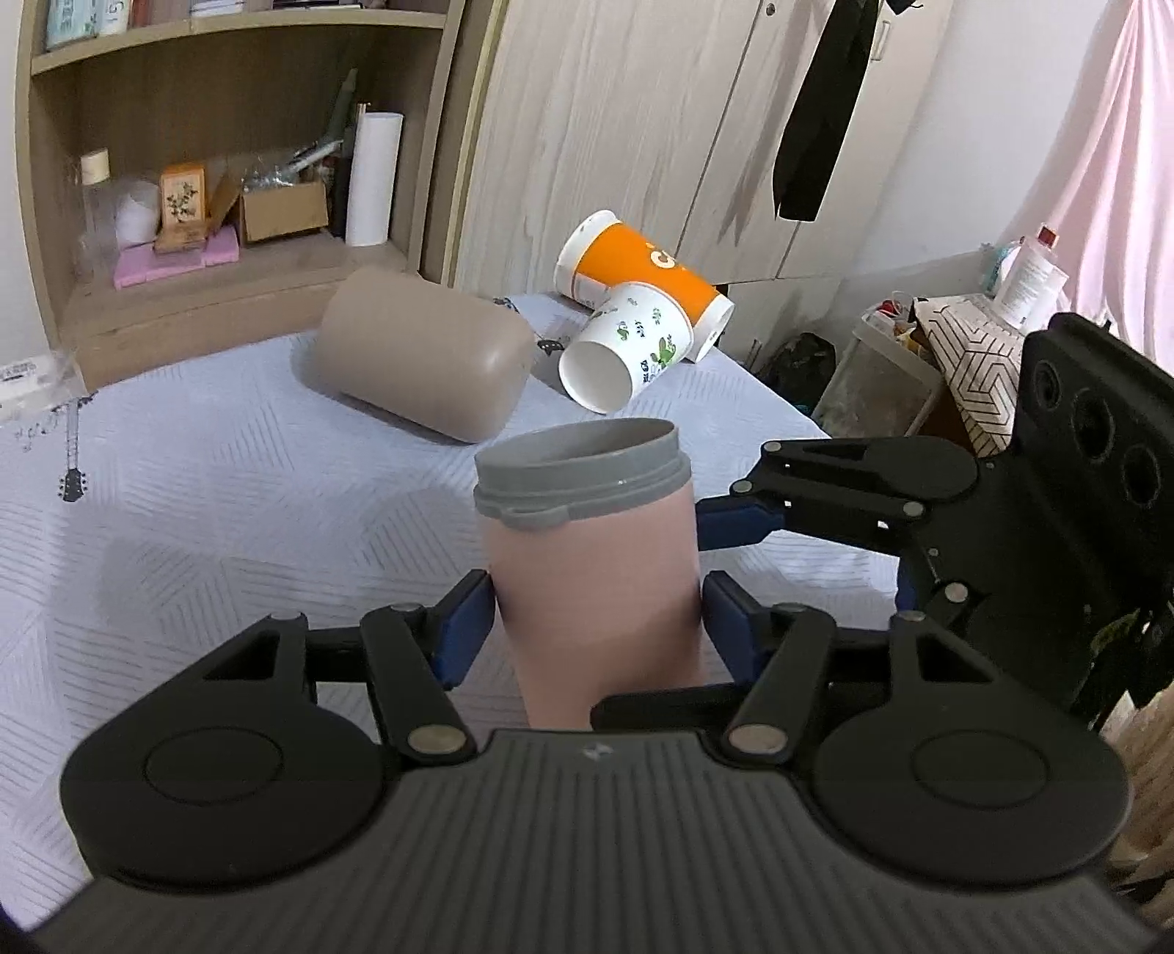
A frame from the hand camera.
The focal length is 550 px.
From end to end, how long is the pink cup located at (x=588, y=525)? No need to be exact.
About 3 inches.
Width of the pink cup located at (x=588, y=525) please. No need to be exact.
About 2 inches.
Is the pink cup located at (x=588, y=525) nearer the camera than the orange paper cup located at (x=605, y=253), or is it the reverse?
The pink cup.
